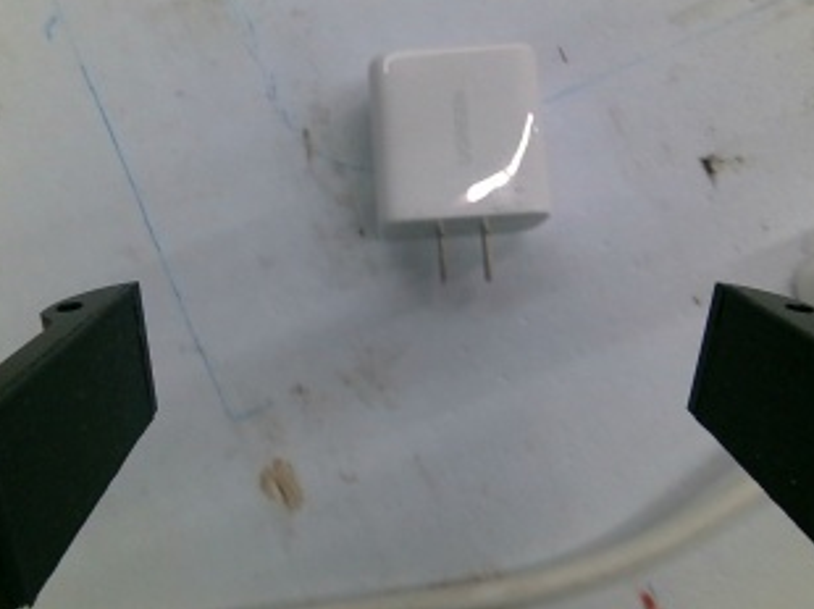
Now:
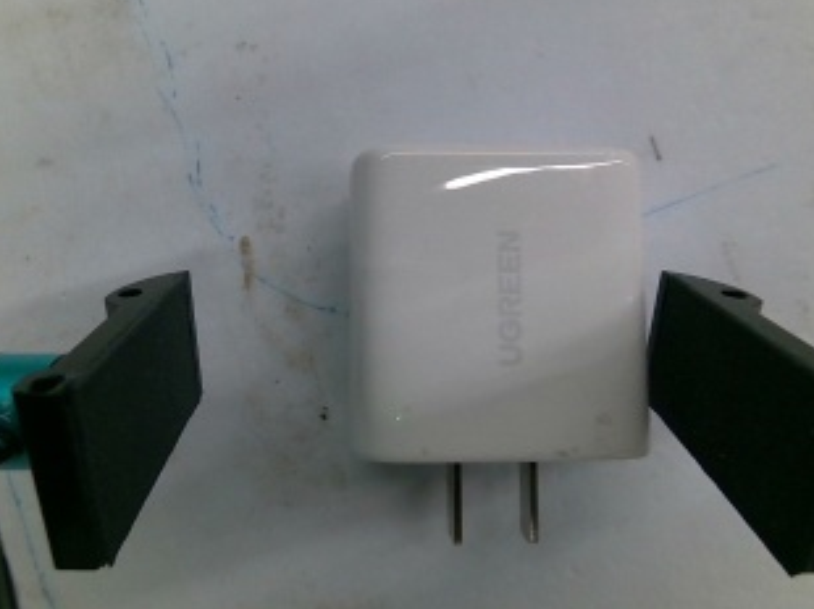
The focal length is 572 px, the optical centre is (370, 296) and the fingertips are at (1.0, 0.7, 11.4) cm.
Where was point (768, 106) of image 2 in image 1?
[635, 22]
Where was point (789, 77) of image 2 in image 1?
[648, 2]
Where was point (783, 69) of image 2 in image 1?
out of view
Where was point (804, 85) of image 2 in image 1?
[659, 6]
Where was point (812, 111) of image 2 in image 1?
[665, 22]
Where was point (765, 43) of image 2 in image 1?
out of view
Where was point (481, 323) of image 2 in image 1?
[446, 142]
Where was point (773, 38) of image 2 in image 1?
out of view
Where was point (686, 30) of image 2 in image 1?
out of view
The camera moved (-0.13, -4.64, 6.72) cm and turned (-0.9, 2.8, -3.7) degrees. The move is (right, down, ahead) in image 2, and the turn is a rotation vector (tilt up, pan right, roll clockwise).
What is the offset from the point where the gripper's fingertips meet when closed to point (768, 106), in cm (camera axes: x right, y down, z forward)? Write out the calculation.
Same point in image 1: (635, 22)
Lens distortion: small
Without the rotation = (635, 22) rotated by (0.9, -2.8, 3.7) degrees = (621, 34)
Shift in x = 621 − 768 = -147 px
Pixels from centre = 621 − 370 = 251 px
Depth = (focal length × move right − pixels from centre × move ahead) ÷ shift = (572 × (-0.13) − 251 × 6.72) ÷ (-147) = (-74.36 − 1686.72) ÷ (-147) = -1761.08 ÷ (-147) = 12.0 cm
Right of the camera = (x − centre x) × depth ÷ focal length = (768 − 370) × 12.0 ÷ 572 = 8.3 cm
Down from the camera = (y − centre y) × depth ÷ focal length = (106 − 296) × 12.0 ÷ 572 = -4.0 cm
From the fingertips = (right, down, depth) − fingertips = (8.3, -4.0, 12.0) − (1.0, 0.7, 11.4) = (7.3, -4.7, 0.6) cm
Is that point where the fingertips would close? no
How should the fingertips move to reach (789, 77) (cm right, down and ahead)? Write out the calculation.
Same point in image 1: (648, 2)
Lens distortion: small
Without the rotation = (648, 2) rotated by (0.9, -2.8, 3.7) degrees = (634, 15)
Shift in x = 634 − 789 = -155 px
Pixels from centre = 634 − 370 = 264 px
Depth = (focal length × move right − pixels from centre × move ahead) ÷ shift = (572 × (-0.13) − 264 × 6.72) ÷ (-155) = (-74.36 − 1774.08) ÷ (-155) = -1848.44 ÷ (-155) = 11.9 cm
Right of the camera = (x − centre x) × depth ÷ focal length = (789 − 370) × 11.9 ÷ 572 = 8.7 cm
Down from the camera = (y − centre y) × depth ÷ focal length = (77 − 296) × 11.9 ÷ 572 = -4.6 cm
From the fingertips = (right, down, depth) − fingertips = (8.7, -4.6, 11.9) − (1.0, 0.7, 11.4) = (7.7, -5.3, 0.5) cm
Is that point where the fingertips would close? no
